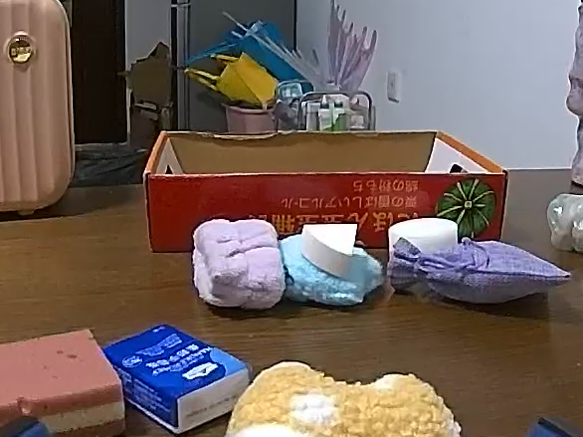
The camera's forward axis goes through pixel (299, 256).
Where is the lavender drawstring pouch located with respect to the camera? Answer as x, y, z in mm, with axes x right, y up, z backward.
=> (132, -20, -523)
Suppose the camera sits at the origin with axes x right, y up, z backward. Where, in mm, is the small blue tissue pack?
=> (-59, -71, -381)
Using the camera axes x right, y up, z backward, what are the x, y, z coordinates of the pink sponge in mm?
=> (-132, -74, -353)
